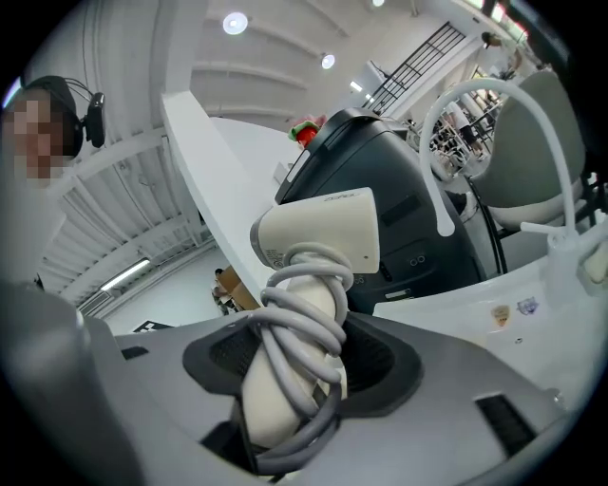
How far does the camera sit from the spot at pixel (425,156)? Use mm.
150 mm
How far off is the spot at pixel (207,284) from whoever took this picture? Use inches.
128 in
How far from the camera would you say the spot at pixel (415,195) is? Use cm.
32 cm
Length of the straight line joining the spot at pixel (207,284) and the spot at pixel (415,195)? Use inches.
166 in
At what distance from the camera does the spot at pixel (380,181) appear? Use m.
0.36 m
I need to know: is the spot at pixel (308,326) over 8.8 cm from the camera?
no
